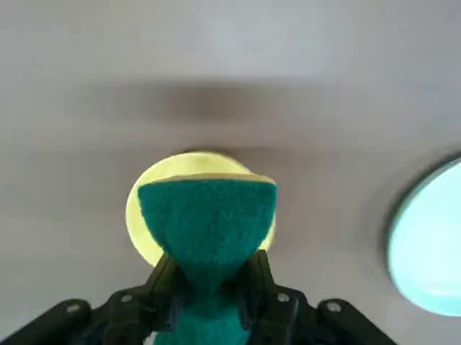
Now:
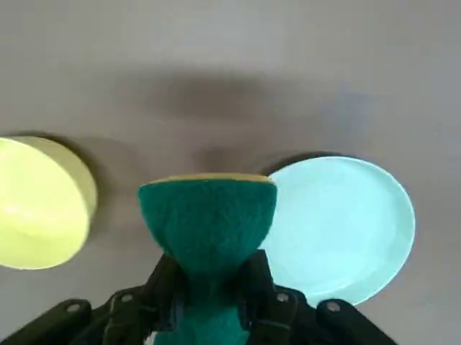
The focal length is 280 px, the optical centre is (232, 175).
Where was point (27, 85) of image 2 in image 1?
[201, 99]
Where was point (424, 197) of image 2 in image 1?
out of view
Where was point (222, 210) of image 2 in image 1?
moved
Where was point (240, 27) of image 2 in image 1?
[424, 17]
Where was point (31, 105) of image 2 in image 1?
[202, 119]
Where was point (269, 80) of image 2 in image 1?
[448, 69]
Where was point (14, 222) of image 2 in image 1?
hidden
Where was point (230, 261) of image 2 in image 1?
moved
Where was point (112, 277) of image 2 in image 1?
hidden
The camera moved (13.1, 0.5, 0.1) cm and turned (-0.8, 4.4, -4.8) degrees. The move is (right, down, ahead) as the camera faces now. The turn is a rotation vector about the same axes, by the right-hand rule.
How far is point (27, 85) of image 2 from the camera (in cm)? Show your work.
Match in image 1: (201, 99)
Lens distortion: small
With the camera's turn undone = (201, 99) rotated by (0.8, -4.4, 4.8) degrees = (186, 91)
Shift in x = 186 - 27 = 159 px
Pixels from centre = 186 - 232 = -46 px
Depth = (focal length · move right - pixels from centre · move ahead) / shift = (280 · 13.1 - (-46) · 0.1) / 159 = (3668 - (-4.6)) / 159 = 3672.6 / 159 = 23.1 cm
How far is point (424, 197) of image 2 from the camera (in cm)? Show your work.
Match in image 1: out of view, so can't triangulate
Depth by eye ≈ 27.4 cm
